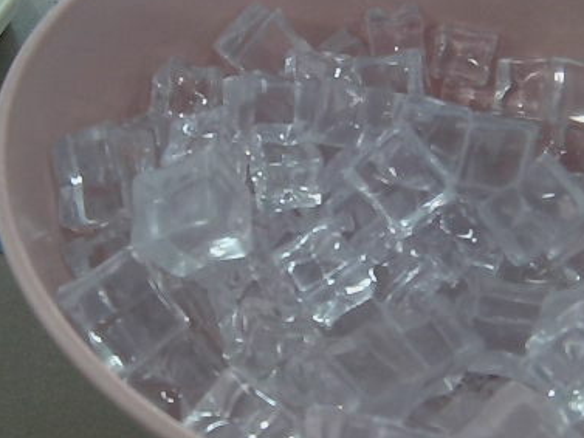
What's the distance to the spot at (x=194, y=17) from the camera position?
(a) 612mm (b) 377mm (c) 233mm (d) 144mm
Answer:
c
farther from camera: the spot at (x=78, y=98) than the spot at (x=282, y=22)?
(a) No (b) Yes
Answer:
a
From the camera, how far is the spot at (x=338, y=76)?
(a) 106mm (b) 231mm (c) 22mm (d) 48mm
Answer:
b
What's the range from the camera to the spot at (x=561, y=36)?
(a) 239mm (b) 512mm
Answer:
a
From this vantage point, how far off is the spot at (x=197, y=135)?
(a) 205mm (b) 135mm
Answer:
a
